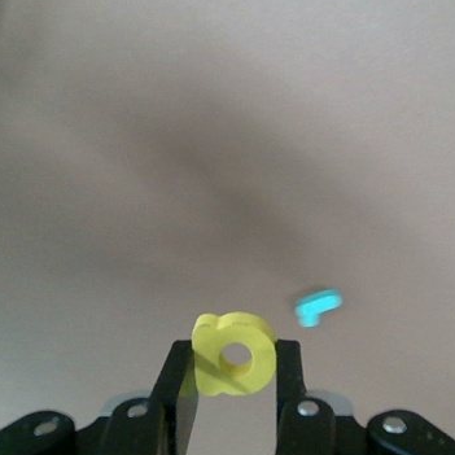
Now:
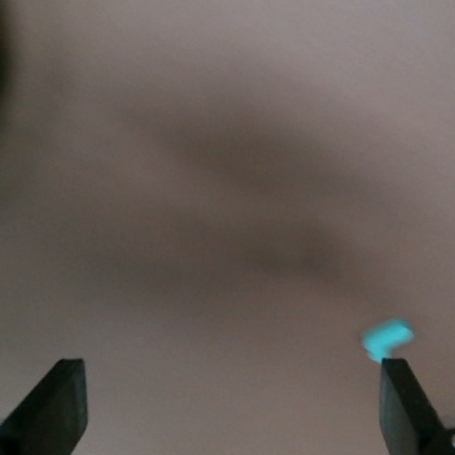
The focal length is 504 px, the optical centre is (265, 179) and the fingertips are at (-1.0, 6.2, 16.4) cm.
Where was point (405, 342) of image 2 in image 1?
[333, 309]
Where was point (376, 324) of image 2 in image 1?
[311, 293]
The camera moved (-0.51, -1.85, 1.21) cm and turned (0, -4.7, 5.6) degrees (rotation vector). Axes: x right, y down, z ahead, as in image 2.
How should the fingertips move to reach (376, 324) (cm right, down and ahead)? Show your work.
Same point in image 1: (311, 293)
Lens distortion: small
Corrected for the turn = (311, 293) rotated by (0, 4.7, -5.6) degrees = (364, 287)
Disparity in y = 287 − 324 = -37 px
Pixels from centre = 287 − 179 = 108 px
Depth = (focal length × move down − pixels from centre × move ahead) ÷ disparity = (504 × (-1.85) − 108 × 1.21) ÷ (-37) = (-932.4 − 130.68) ÷ (-37) = -1063.08 ÷ (-37) = 28.7 cm
Right of the camera = (x − centre x) × depth ÷ focal length = (376 − 265) × 28.7 ÷ 504 = 6.3 cm
Down from the camera = (y − centre y) × depth ÷ focal length = (324 − 179) × 28.7 ÷ 504 = 8.3 cm
From the fingertips = (right, down, depth) − fingertips = (6.3, 8.3, 28.7) − (-1.0, 6.2, 16.4) = (7.3, 2.1, 12.3) cm
Between the fingers? no
